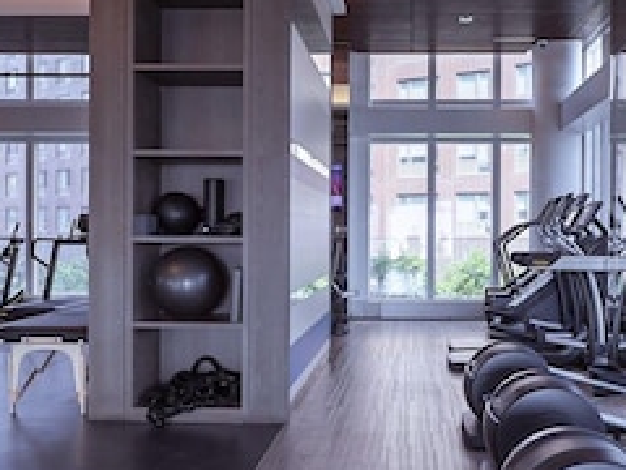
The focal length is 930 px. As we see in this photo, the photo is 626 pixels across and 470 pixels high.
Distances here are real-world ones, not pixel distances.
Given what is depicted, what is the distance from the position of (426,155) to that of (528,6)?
3.62 m

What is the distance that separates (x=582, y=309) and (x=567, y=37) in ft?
16.8

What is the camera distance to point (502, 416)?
12.1ft

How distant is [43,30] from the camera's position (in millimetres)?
10966

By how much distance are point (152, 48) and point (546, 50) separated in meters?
7.78

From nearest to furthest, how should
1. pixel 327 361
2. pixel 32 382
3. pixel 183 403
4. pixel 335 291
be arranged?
pixel 183 403
pixel 32 382
pixel 327 361
pixel 335 291

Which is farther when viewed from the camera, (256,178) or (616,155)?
(616,155)

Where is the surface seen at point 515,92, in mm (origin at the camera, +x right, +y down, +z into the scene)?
(2947, -2054, 13381)

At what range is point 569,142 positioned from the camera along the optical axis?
1273 centimetres

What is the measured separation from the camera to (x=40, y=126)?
13.2 meters

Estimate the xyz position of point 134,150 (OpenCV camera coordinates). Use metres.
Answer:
(-1.09, -0.52, 5.80)

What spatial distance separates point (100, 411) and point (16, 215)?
837 cm

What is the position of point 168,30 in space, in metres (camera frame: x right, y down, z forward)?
(-0.96, -1.38, 6.37)

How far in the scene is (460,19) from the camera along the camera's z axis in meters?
11.1

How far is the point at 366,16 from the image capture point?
36.4ft

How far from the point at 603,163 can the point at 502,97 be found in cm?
262

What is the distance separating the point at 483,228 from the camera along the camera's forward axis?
13449 millimetres

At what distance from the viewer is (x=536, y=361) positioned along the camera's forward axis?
5.07 metres

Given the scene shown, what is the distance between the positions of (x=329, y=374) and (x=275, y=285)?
2324 millimetres

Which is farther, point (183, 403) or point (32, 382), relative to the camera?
point (32, 382)

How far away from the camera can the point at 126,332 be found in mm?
5821

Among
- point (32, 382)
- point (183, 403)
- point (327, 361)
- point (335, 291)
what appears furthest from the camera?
point (335, 291)
